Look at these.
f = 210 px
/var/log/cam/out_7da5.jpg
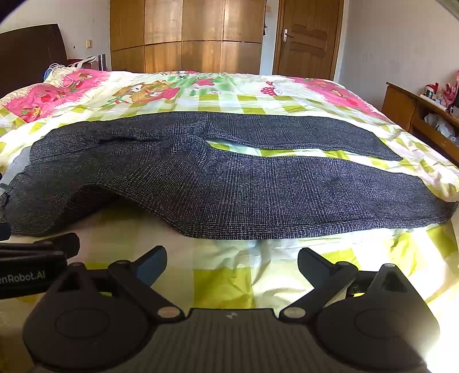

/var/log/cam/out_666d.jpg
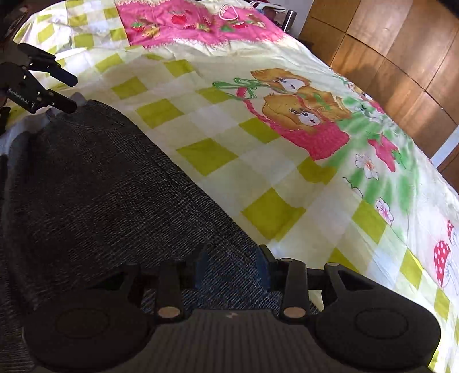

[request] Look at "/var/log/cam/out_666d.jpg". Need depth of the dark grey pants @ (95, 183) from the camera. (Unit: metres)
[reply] 0.184 meters
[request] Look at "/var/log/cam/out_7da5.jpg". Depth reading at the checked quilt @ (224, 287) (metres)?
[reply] 0.166 meters
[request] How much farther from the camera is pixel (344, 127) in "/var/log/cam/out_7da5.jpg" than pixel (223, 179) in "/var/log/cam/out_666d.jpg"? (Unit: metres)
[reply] 0.205 meters
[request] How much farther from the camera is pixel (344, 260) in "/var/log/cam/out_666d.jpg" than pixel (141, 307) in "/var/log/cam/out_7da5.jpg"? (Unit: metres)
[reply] 0.146 meters
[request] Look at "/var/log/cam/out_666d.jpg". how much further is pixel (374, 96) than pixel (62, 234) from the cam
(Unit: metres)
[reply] 1.254 meters
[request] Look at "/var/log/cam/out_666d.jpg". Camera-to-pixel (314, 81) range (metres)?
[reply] 0.523 meters
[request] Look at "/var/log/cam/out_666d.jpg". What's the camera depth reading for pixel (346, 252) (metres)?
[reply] 0.212 meters
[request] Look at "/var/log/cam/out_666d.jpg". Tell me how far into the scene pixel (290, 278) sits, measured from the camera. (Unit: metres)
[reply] 0.077 meters
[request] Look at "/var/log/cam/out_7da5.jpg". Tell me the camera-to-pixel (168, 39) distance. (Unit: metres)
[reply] 1.713 meters
